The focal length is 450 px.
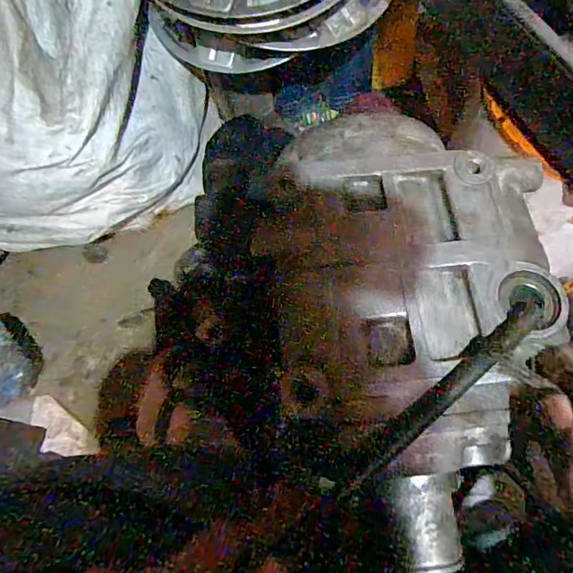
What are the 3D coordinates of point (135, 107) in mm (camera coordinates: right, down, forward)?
(-239, -290, 709)

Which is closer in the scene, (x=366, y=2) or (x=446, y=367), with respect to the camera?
(x=446, y=367)

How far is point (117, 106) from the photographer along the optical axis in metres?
0.667

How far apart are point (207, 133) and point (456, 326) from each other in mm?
716

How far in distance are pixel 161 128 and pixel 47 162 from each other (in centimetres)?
19.1

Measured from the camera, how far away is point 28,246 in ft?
2.631

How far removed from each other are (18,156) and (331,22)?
49.6 centimetres

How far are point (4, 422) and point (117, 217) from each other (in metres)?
0.369

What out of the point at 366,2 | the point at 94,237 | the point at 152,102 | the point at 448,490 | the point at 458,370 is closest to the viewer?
the point at 458,370

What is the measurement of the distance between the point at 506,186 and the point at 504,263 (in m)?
0.054

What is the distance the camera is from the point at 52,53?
2.108ft

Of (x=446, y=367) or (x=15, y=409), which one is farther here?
(x=15, y=409)

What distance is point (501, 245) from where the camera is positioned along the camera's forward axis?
0.791 ft

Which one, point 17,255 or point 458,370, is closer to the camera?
point 458,370

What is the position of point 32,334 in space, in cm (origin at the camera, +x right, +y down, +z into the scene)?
(-43.3, 7.2, 83.4)

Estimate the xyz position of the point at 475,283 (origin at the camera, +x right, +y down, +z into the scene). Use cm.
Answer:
(10.1, -0.3, 23.6)

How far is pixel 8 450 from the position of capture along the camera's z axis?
788 millimetres

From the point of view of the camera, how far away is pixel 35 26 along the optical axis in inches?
25.26

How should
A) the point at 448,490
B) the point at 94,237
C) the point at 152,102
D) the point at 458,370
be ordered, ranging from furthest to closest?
the point at 94,237 > the point at 152,102 > the point at 448,490 > the point at 458,370

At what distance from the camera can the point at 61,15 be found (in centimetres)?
65.0

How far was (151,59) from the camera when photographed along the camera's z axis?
2.410 feet

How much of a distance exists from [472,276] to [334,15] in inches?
21.77

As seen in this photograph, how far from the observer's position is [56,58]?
0.642m
